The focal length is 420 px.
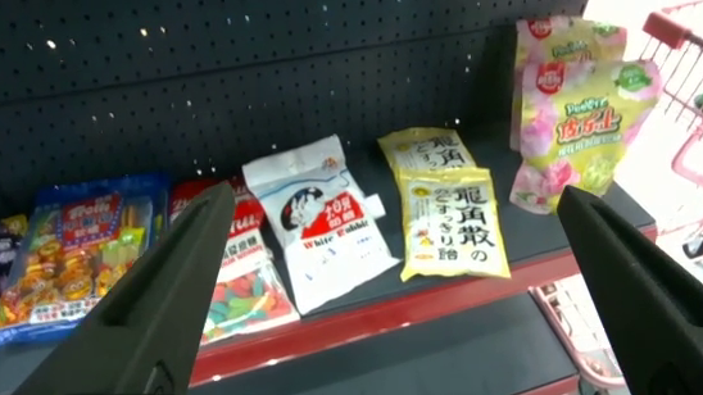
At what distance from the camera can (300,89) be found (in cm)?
60.9

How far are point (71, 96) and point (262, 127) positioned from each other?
0.771 feet

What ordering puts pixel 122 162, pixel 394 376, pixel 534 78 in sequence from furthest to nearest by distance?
pixel 394 376 → pixel 122 162 → pixel 534 78

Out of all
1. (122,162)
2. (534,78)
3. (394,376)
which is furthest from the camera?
(394,376)

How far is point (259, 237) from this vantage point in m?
0.50

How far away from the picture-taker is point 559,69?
1.655ft

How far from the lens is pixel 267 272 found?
0.49 meters

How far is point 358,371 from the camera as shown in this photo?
0.82 m

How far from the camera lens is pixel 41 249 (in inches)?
20.61

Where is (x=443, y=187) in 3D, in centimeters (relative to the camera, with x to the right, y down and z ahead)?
(13.1, -1.2, 59.8)

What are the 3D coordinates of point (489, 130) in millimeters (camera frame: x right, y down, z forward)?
(235, -114, 715)

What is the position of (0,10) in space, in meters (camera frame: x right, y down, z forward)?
(-0.366, -0.195, 0.463)

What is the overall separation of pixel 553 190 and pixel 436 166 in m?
0.17

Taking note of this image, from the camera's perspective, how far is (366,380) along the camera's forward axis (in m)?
0.81

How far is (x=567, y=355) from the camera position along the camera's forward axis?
83.7 cm

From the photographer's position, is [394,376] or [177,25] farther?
[394,376]

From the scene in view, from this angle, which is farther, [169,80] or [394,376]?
[394,376]

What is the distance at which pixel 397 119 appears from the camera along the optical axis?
0.69 meters

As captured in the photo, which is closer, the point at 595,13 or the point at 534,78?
the point at 534,78

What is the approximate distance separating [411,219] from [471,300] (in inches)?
5.08

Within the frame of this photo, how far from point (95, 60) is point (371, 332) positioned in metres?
0.46

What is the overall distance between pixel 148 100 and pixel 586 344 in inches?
35.66

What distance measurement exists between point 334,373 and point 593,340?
539 millimetres
